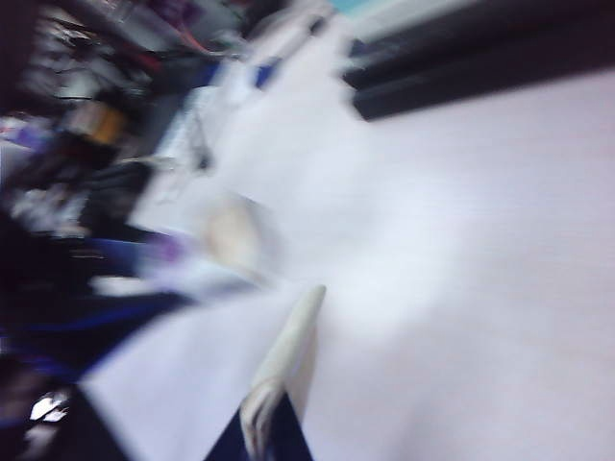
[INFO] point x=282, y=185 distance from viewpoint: 42.1 centimeters
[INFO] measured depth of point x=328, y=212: 34.7 centimeters
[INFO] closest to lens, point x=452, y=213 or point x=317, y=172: point x=452, y=213
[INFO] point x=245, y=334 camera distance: 34.9 centimeters
